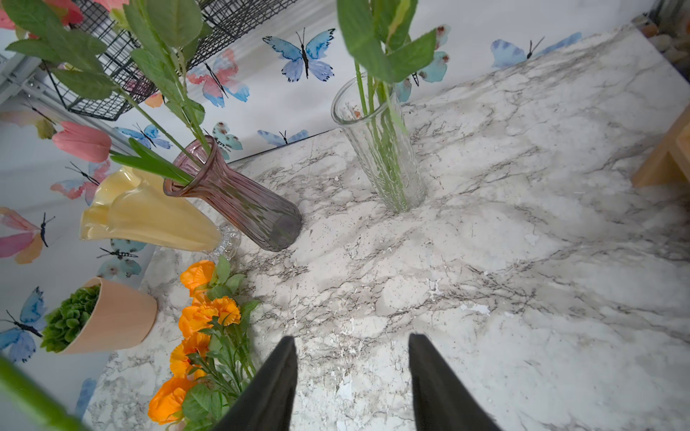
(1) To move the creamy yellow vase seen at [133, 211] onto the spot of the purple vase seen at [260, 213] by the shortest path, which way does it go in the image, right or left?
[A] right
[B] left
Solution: A
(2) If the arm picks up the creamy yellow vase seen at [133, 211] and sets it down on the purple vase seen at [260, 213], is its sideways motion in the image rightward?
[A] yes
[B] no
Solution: A
